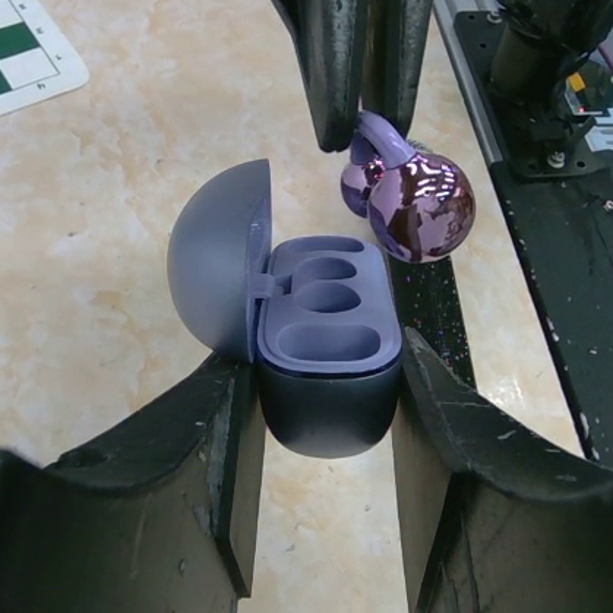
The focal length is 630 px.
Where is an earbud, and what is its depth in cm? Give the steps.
Location: (404, 185)
Endpoints: (349, 162), (466, 237)
Span in the image = √((466 − 349)² + (237 − 162)²) = 139 px
True span ≈ 2.4 cm
Distance from the camera = focal length × true span ÷ span in the image = 630 × 2.4 ÷ 139 = 10.9 cm
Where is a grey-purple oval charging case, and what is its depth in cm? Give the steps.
Location: (287, 306)
Endpoints: (201, 187), (390, 421)
Span in the image = √((390 − 201)² + (421 − 187)²) = 301 px
True span ≈ 5.7 cm
Distance from the camera = focal length × true span ÷ span in the image = 630 × 5.7 ÷ 301 = 11.9 cm
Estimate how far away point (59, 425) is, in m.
0.350
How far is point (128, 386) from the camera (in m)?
0.365
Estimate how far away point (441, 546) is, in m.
0.086
